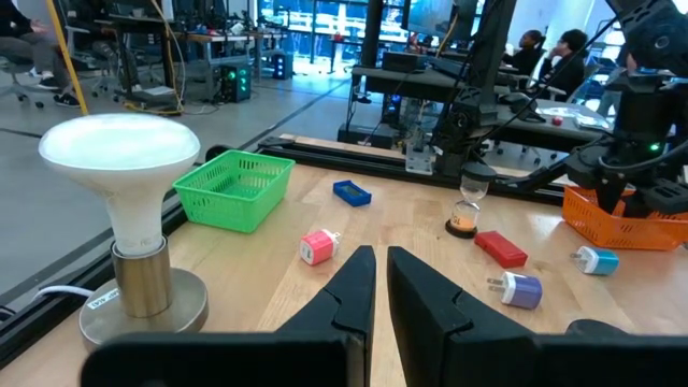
Does the camera see pixel [26, 187] from a shorter distance than pixel [611, 291]? -> no
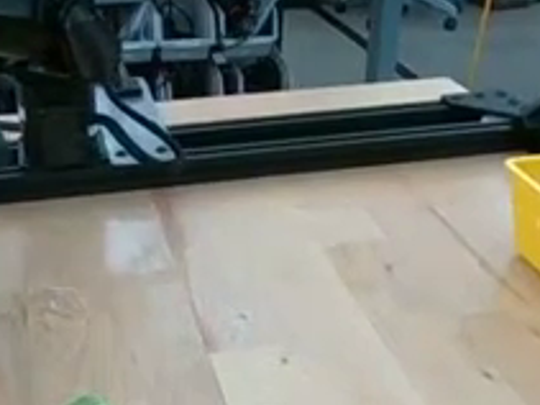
Does the camera see pixel [364, 267] from a shorter distance than pixel [382, 193]? -> yes
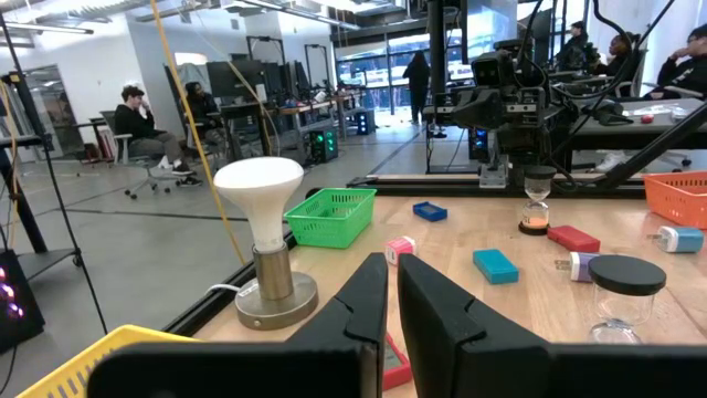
Does the camera see pixel [249, 126] from a shorter distance than pixel [180, 284]? -> no
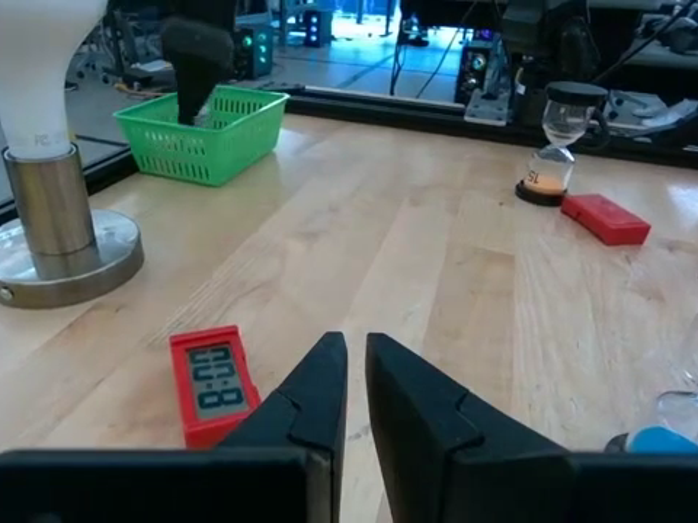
Does the camera see pixel [503, 217] from a shorter distance than pixel [489, 167]? -> yes
